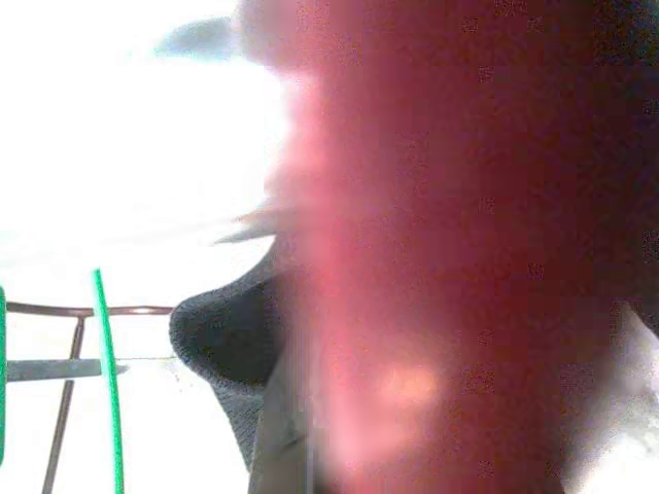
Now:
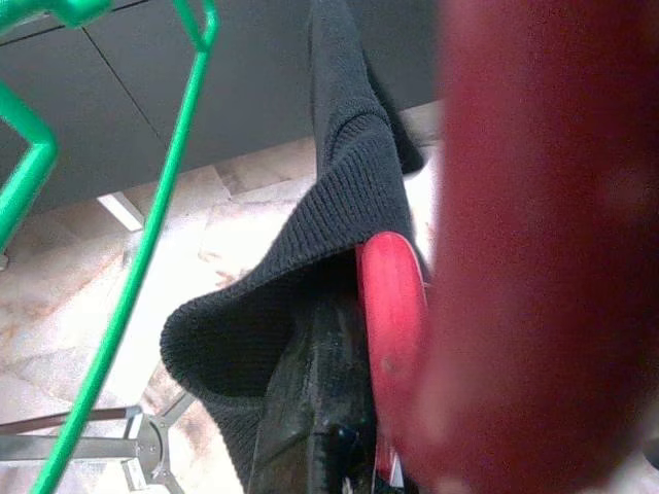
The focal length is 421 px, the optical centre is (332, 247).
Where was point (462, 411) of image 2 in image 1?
out of view
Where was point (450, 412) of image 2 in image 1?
out of view
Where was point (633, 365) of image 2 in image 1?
out of view
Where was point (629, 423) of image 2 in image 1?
out of view
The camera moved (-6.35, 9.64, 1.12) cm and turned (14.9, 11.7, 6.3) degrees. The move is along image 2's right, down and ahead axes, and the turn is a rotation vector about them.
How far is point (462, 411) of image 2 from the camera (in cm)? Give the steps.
Match in image 1: out of view, so can't triangulate
Depth by eye ≈ 6.7 cm
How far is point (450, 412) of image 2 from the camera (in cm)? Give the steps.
Match in image 1: out of view, so can't triangulate
Depth by eye ≈ 6.8 cm
